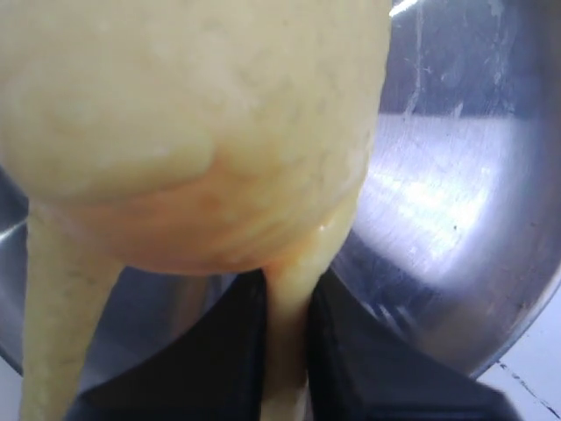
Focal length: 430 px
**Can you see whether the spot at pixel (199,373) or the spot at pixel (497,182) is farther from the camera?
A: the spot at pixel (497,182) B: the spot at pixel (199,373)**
A

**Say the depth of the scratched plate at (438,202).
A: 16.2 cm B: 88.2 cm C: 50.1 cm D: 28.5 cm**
A

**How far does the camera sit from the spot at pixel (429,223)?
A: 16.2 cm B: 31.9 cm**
A

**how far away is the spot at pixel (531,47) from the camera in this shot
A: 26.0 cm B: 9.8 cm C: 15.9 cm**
C

